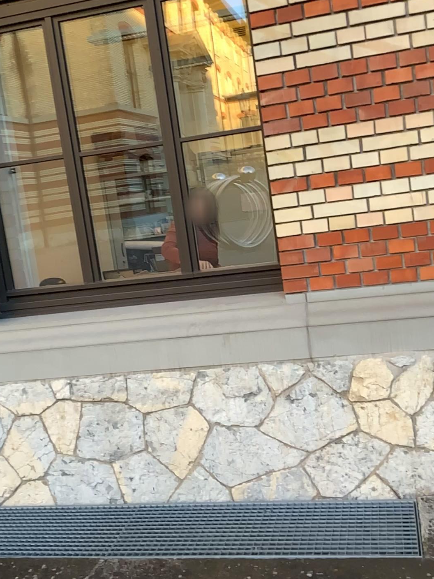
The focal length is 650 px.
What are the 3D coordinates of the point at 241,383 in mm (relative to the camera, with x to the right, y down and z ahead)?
(124, 461, 3233)

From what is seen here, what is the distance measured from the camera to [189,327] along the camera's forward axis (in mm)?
3297

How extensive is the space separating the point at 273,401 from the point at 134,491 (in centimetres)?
89

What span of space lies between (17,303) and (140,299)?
0.85 meters

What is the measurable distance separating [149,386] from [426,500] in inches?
56.5

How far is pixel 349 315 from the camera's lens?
308 cm

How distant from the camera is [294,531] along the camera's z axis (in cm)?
294

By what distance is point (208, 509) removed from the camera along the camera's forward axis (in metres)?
3.22

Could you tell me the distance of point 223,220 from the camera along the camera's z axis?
166 inches

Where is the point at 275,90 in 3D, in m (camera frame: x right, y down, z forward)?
(0.28, -0.94, 3.04)

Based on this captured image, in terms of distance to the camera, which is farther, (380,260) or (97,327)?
(97,327)

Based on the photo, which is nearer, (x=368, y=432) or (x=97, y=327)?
(x=368, y=432)

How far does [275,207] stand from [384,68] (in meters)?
0.81

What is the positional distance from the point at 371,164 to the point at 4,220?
2.17 metres

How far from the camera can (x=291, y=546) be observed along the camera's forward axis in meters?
2.83

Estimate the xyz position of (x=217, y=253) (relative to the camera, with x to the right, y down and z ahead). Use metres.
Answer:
(0.00, -0.23, 4.26)

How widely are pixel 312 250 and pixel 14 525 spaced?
2.00 metres

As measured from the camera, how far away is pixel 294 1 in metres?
2.95

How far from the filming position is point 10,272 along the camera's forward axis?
4.00m

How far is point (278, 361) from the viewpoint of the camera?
317 centimetres
